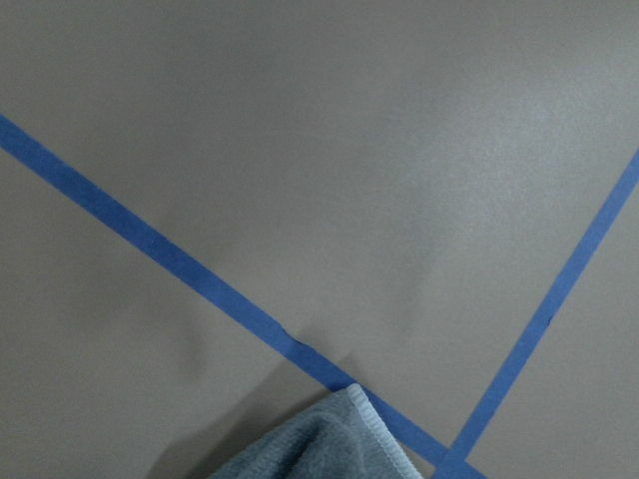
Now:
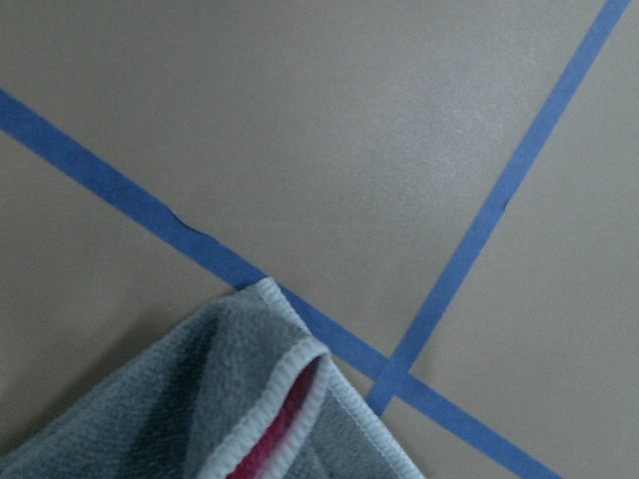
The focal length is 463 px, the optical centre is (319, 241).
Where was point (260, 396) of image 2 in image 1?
out of view
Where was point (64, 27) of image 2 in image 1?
[211, 190]
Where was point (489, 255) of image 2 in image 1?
[536, 362]
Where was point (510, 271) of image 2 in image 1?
[554, 376]
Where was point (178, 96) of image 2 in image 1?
[290, 238]
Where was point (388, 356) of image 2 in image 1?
[448, 447]
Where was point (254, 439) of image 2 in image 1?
out of view
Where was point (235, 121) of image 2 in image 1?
[331, 255]
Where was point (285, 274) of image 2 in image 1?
[366, 377]
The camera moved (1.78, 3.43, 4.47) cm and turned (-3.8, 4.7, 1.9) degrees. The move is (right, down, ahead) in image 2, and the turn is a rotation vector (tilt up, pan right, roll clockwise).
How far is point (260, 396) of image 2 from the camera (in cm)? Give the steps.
Same point in image 1: out of view, so can't triangulate
Depth by eye ≈ 12.4 cm
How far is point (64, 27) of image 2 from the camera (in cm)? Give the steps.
Same point in image 1: (211, 190)
Lens distortion: small
Without the rotation = (211, 190) rotated by (3.8, -4.7, -1.9) degrees = (167, 161)
Disparity in y = 161 - 27 = 134 px
Pixels from centre = 161 - 241 = -80 px
Depth = (focal length * move down - pixels from centre * move ahead) / disparity = (463 * 3.43 - (-80) * 4.47) / 134 = (1588.09 - (-357.6)) / 134 = 1945.69 / 134 = 14.5 cm
